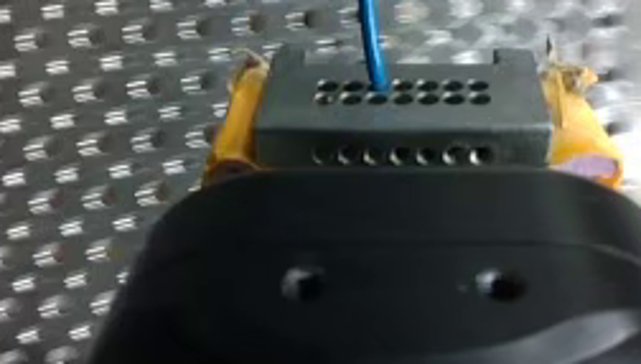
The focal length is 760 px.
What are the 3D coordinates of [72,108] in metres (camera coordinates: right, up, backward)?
(-0.092, 0.028, -0.291)

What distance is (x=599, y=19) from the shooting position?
27.0cm

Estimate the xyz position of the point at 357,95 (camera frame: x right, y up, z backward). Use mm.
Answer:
(6, 14, -121)

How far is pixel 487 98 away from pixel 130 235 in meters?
0.20

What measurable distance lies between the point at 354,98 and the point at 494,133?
0.077ft

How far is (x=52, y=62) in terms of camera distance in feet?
0.95

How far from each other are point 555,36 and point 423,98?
17.2 cm

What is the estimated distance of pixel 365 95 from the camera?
0.394 feet

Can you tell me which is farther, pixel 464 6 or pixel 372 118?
pixel 464 6

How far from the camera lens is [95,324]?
300 millimetres

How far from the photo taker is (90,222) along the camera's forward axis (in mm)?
296

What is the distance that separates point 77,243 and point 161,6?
3.72 inches

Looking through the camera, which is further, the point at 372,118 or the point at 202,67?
the point at 202,67

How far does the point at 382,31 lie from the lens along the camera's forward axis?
0.911ft

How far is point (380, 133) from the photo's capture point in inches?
4.43

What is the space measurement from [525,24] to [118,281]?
0.593ft

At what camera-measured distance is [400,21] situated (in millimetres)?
277

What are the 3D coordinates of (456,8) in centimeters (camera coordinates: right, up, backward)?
(5.0, 6.3, -27.5)

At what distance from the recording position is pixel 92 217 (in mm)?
295

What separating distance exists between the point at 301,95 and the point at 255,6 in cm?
16.9
